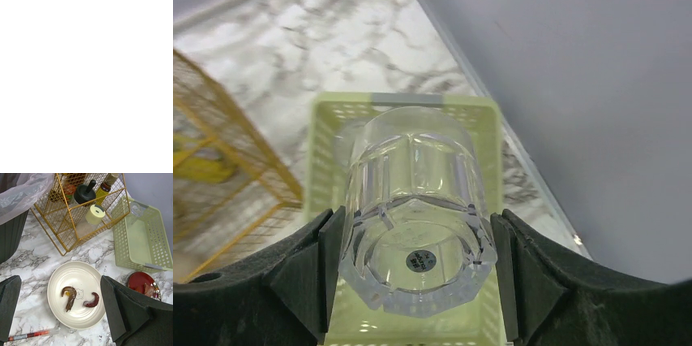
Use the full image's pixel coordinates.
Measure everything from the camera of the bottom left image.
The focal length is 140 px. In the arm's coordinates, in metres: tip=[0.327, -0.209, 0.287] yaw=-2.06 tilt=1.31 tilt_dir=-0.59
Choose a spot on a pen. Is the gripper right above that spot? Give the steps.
Pen: at (31, 335)
Spot straight below the gripper: (29, 306)
Offset right in the image ≈ 0.010 m
Offset up in the image ≈ -0.070 m
Image right, in the arm's axes = (cos(yaw), sin(yaw)) = (cos(-2.06), sin(-2.06)) = (-0.470, -0.883)
Image up, in the arm's axes = (-sin(yaw), cos(yaw)) = (0.883, -0.470)
Move = offset right × image right + offset up × image up = 0.010 × (-0.470, -0.883) + (-0.070) × (0.883, -0.470) = (-0.067, 0.024) m
Goal = tip + move = (0.327, -0.209) + (-0.067, 0.024) = (0.260, -0.185) m
Length of the move = √((-0.067)² + 0.024²) = 0.071 m
Lined up (within 0.02 m)? 0.071 ≥ 0.02, so no
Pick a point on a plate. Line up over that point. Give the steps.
Plate: at (76, 317)
Spot straight below the gripper: (29, 306)
Offset right in the image ≈ 0.138 m
Offset up in the image ≈ -0.024 m
Image right, in the arm's axes = (cos(yaw), sin(yaw)) = (cos(-2.06), sin(-2.06)) = (-0.470, -0.883)
Image up, in the arm's axes = (-sin(yaw), cos(yaw)) = (0.883, -0.470)
Move = offset right × image right + offset up × image up = 0.138 × (-0.470, -0.883) + (-0.024) × (0.883, -0.470) = (-0.086, -0.111) m
Goal = tip + move = (0.327, -0.209) + (-0.086, -0.111) = (0.241, -0.320) m
Length of the move = √((-0.086)² + (-0.111)²) = 0.140 m
Lined up to begin with (within 0.02 m)? 0.140 ≥ 0.02, so no
